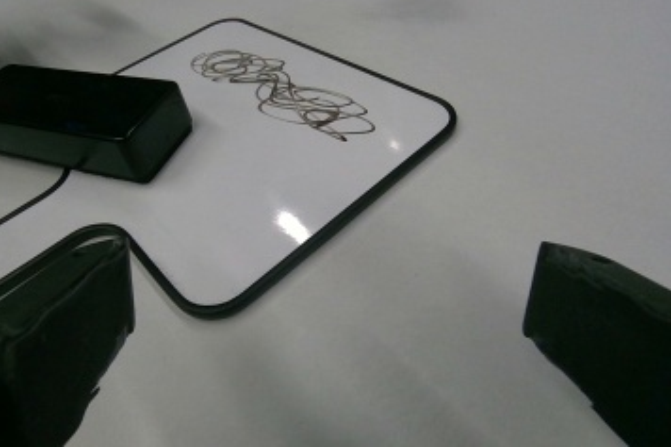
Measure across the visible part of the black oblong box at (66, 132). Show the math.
Real size ≈ 5.2 cm
Endpoints: (63, 166), (73, 72)
Apparent size = sqrt((73 - 63)^2 + (166 - 72)^2) = 95 px
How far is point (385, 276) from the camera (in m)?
0.153
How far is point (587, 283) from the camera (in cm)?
7.3
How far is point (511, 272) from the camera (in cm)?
14.7
